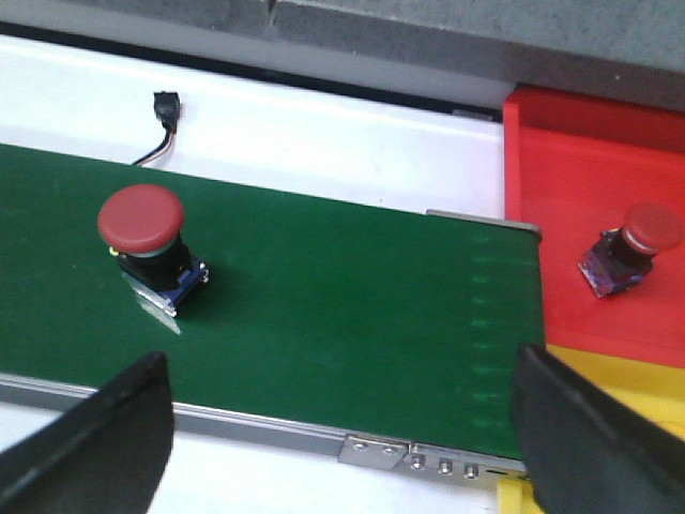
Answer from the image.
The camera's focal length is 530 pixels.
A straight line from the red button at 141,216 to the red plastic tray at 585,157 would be 40.5 centimeters long.
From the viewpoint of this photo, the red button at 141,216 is 24.7 centimeters away.
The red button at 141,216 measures 3.8 centimeters across.
